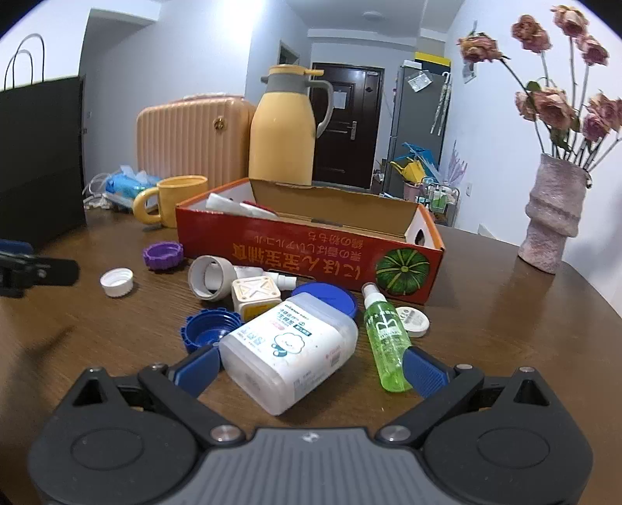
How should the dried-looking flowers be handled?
Gently, they look fragile
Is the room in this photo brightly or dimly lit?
Brightly lit
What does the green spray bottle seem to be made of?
Clear plastic
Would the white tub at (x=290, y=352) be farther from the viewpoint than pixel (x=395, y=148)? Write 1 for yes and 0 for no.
0
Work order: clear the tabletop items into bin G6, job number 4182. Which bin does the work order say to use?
G6
